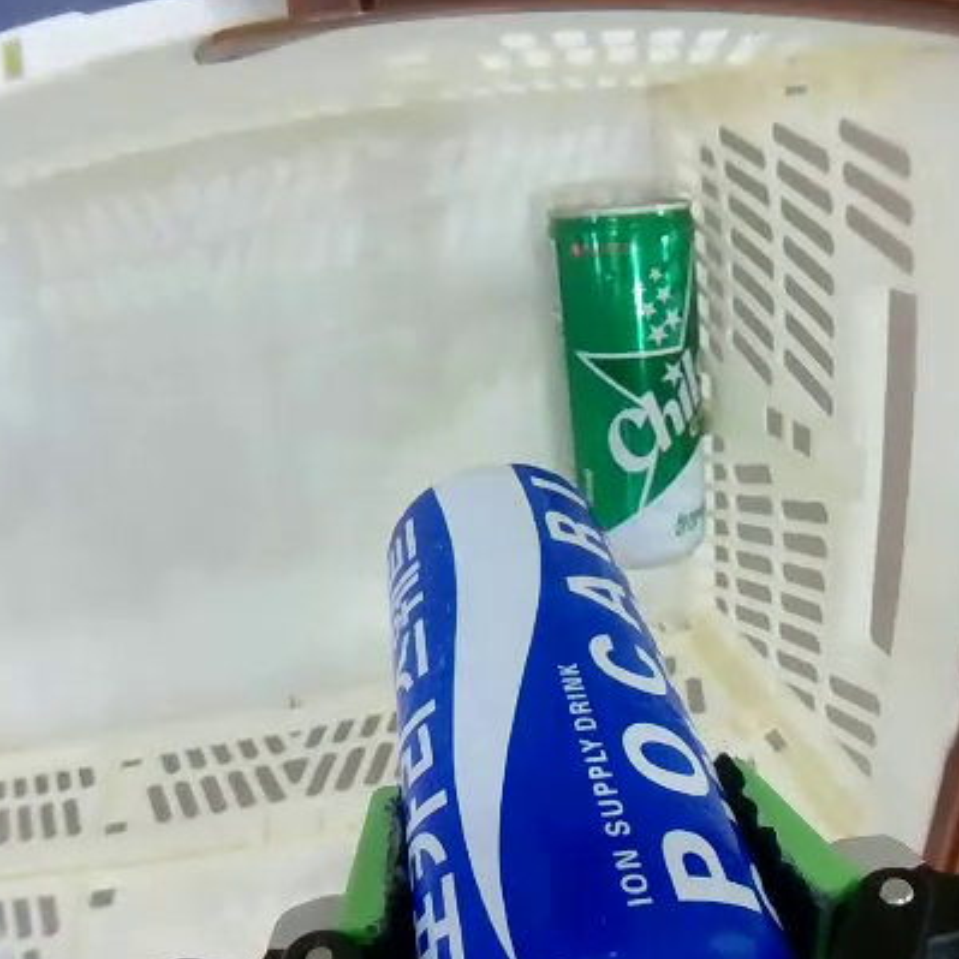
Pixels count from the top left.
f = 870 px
<question>Width of the green can at <638, 378> please. I need it in m. Format: JSON</question>
<answer>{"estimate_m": 0.049}</answer>
<question>From the camera, how far is the green can at <638, 378>? I need it in m. Format: JSON</question>
<answer>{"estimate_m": 0.294}</answer>
<question>What depth does the camera see the blue can at <561, 789> at? I need it in m. Format: JSON</question>
<answer>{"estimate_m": 0.110}</answer>
